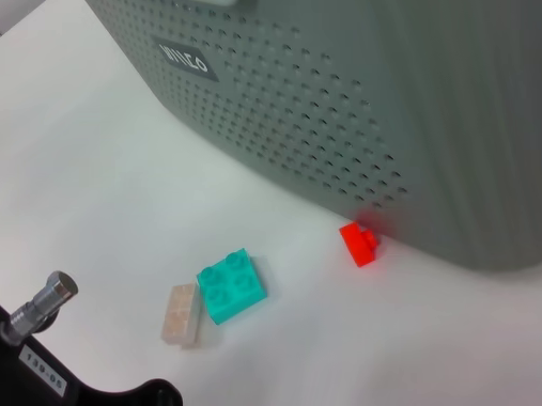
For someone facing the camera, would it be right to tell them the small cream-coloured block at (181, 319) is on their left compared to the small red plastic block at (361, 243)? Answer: no
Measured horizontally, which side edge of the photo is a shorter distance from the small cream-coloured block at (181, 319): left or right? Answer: left
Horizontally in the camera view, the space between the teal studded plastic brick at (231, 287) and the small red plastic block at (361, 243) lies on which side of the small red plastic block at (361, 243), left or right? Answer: left
